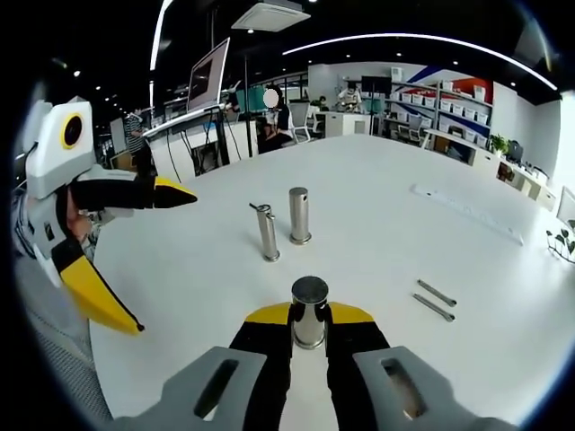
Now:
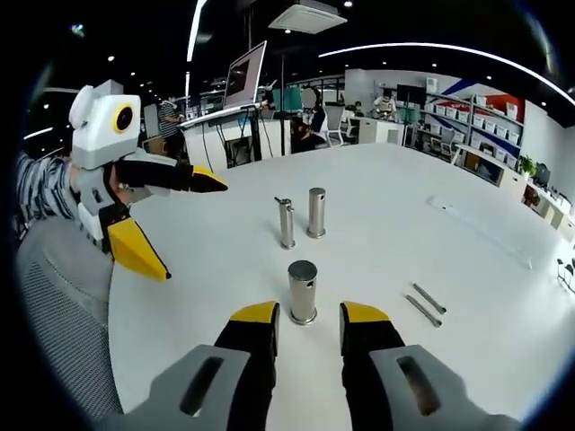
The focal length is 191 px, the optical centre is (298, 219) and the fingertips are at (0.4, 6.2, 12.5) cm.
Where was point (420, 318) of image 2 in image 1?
[431, 315]
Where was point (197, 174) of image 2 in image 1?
[159, 187]
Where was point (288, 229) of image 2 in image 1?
[270, 239]
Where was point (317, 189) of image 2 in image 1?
[299, 189]
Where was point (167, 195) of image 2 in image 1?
[131, 215]
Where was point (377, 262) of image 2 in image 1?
[375, 262]
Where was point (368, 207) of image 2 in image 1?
[352, 203]
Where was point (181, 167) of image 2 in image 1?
[143, 180]
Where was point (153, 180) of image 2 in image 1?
[112, 201]
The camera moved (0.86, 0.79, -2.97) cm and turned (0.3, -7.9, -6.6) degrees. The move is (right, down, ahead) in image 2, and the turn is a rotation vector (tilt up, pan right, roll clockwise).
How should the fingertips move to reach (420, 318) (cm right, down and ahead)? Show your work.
Match in image 1: (431, 315)
Lens distortion: too large to triangulate
Estimated depth: about 14.0 cm
Right of the camera: about 12.0 cm
Down from the camera: about 9.7 cm
From the fingertips = (right, down, depth) - fingertips = (12.0, 9.7, 14.0) - (0.4, 6.2, 12.5) = (11.6, 3.5, 1.5) cm
If I closed now, would that point be between the fingertips? no
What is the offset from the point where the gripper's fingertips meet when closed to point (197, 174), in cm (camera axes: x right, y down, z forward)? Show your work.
Match in image 1: (159, 187)
Lens distortion: too large to triangulate
Estimated depth: about 18.2 cm
Right of the camera: about -11.1 cm
Down from the camera: about -4.9 cm
From the fingertips = (right, down, depth) - fingertips = (-11.1, -4.9, 18.2) - (0.4, 6.2, 12.5) = (-11.5, -11.1, 5.7) cm
If I closed now, would that point be between the fingertips? no
